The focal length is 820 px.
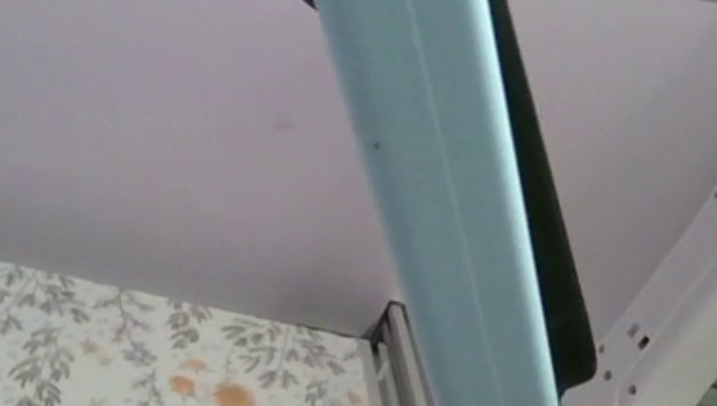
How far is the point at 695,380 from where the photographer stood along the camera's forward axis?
42.8cm

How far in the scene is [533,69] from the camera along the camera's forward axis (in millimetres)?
705

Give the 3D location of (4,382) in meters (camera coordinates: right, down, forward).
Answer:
(-0.230, 0.118, 0.547)

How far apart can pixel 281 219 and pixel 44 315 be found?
0.701ft

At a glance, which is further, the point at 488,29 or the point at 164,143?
the point at 164,143

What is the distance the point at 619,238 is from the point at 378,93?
2.555ft

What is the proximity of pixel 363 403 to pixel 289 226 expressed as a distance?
176 millimetres

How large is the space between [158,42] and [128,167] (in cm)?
10.8

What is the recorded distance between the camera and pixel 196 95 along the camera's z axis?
0.678 m

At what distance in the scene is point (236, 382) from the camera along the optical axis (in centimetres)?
62.5

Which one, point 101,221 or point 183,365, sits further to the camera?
point 101,221

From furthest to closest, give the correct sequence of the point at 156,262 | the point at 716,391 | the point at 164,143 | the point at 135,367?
the point at 716,391 → the point at 156,262 → the point at 164,143 → the point at 135,367

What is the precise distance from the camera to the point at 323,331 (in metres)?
0.722

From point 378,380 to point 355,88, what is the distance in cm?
65.4

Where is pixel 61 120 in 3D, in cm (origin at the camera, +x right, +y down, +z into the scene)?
(-23.0, -6.3, 67.3)

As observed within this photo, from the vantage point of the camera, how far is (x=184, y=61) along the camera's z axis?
664 millimetres

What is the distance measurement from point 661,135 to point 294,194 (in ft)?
1.112

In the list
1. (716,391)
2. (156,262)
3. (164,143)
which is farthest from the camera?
(716,391)

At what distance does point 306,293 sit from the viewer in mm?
777

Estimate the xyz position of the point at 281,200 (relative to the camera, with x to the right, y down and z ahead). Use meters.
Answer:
(-0.065, -0.001, 0.730)

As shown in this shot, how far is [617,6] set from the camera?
2.250ft

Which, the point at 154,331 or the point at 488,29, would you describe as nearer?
the point at 488,29

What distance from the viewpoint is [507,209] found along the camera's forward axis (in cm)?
6.8
